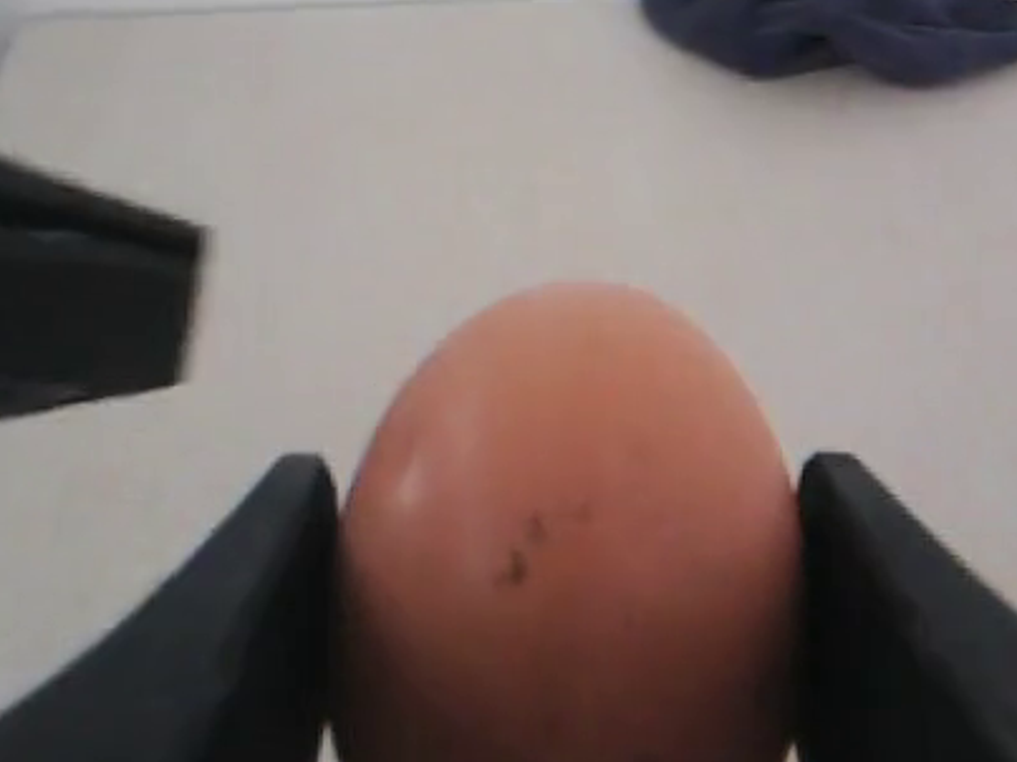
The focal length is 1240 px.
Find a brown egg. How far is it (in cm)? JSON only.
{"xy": [574, 543], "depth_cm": 9.5}
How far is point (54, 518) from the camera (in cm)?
40.4
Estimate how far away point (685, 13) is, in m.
0.64
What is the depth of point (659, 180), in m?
0.57
